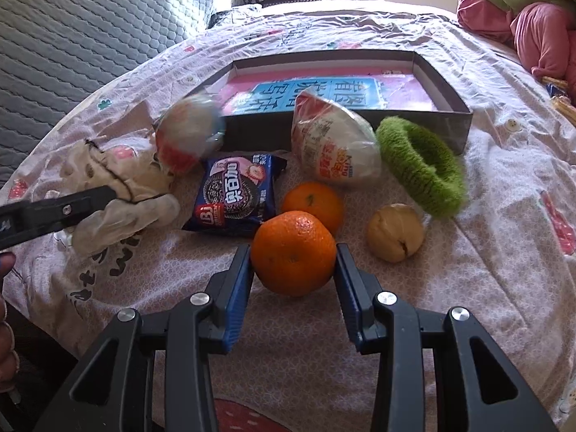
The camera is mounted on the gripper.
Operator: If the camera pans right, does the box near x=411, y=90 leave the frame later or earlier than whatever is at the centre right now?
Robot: later
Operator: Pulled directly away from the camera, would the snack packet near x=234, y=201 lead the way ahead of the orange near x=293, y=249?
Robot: yes
